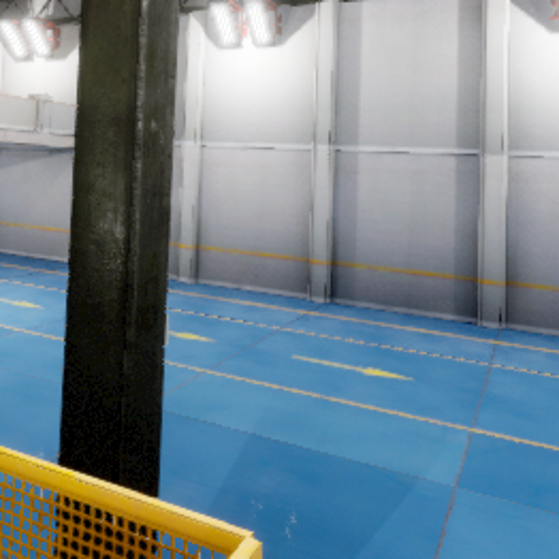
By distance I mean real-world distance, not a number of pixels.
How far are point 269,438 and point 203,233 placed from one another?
11240 millimetres

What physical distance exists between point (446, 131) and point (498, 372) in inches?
250

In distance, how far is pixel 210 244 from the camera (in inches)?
796

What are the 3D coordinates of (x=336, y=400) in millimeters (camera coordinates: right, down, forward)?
(732, 1696, 11534)

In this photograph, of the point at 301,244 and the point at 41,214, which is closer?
the point at 301,244

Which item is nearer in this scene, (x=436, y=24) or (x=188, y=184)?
(x=436, y=24)

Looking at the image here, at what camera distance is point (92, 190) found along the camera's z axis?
11.8 feet

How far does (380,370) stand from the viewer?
1345cm

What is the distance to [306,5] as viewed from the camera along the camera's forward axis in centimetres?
1832

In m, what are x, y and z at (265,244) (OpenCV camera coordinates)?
(-0.45, -1.06, 19.69)

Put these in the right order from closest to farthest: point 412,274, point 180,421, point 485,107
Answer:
point 180,421 < point 485,107 < point 412,274

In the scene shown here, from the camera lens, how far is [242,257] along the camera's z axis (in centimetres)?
1997

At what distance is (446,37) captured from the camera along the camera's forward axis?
1743 centimetres

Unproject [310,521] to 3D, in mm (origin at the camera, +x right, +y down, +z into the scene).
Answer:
(199, 2288, 7748)

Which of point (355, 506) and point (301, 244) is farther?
point (301, 244)

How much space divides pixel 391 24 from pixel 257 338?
894 centimetres

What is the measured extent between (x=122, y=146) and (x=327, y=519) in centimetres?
539

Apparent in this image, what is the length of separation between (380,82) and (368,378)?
857cm

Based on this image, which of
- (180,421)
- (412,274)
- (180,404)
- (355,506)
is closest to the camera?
(355,506)

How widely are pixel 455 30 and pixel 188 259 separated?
9394 millimetres

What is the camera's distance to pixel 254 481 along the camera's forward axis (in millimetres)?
8436

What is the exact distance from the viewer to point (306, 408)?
1099 centimetres

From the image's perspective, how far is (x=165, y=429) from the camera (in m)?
9.50
